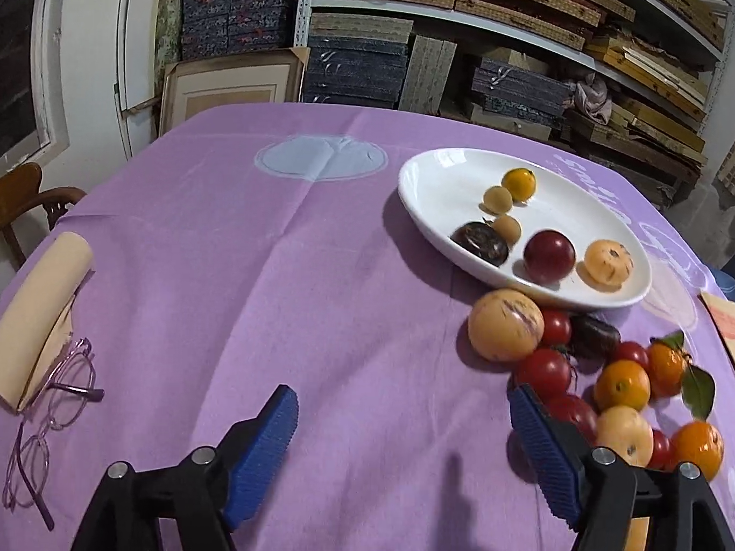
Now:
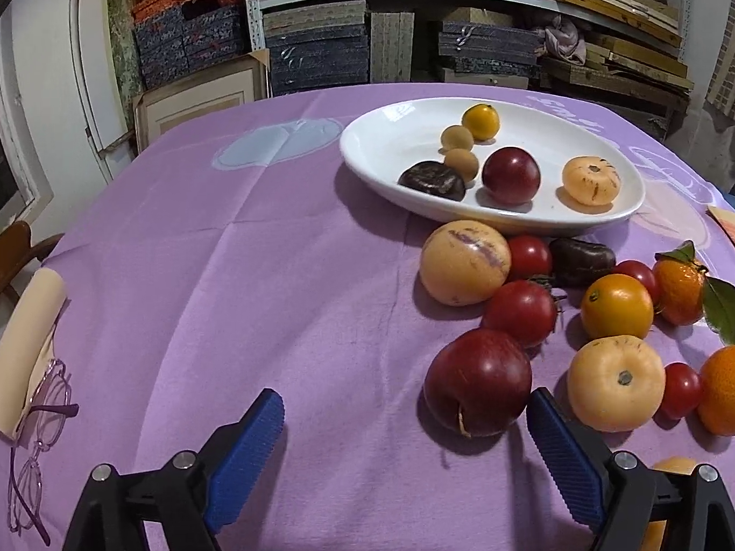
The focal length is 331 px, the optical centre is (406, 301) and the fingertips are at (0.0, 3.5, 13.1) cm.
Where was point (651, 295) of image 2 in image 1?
[648, 376]
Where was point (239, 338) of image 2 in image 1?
[297, 359]
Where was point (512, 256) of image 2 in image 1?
[544, 328]
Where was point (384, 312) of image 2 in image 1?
[432, 358]
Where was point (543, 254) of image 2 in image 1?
[566, 328]
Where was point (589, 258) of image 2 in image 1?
[601, 337]
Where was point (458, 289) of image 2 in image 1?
[500, 349]
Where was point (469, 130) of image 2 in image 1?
[509, 192]
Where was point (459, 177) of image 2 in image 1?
[505, 244]
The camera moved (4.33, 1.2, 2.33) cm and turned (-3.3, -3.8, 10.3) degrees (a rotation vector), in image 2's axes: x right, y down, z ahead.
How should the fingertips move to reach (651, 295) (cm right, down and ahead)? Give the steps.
Match in image 1: (648, 376)
Lens distortion: too large to triangulate
Depth by eye ≈ 14.7 cm
Right of the camera ≈ 13.7 cm
Down from the camera ≈ -0.3 cm
From the fingertips = (right, down, depth) - fingertips = (13.7, -0.3, 14.7) - (0.0, 3.5, 13.1) = (13.7, -3.8, 1.6) cm
Between the fingers? no
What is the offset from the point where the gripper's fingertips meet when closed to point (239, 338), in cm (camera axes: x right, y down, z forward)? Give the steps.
Match in image 1: (297, 359)
Lens distortion: too large to triangulate
Depth by eye ≈ 15.5 cm
Right of the camera ≈ -8.6 cm
Down from the camera ≈ 1.9 cm
From the fingertips = (right, down, depth) - fingertips = (-8.6, 1.9, 15.5) - (0.0, 3.5, 13.1) = (-8.6, -1.6, 2.4) cm
Between the fingers? no
